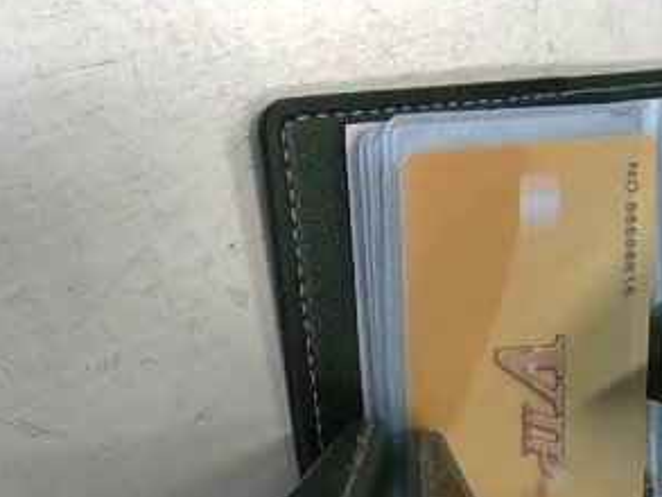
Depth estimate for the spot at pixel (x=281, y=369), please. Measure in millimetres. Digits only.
144
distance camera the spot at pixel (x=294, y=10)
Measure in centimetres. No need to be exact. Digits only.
14
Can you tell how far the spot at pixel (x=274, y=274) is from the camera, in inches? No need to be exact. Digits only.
6
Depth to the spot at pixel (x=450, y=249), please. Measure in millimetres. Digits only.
148
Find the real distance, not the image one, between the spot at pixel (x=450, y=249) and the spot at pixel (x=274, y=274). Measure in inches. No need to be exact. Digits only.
1
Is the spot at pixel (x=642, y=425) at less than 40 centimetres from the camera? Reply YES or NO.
YES
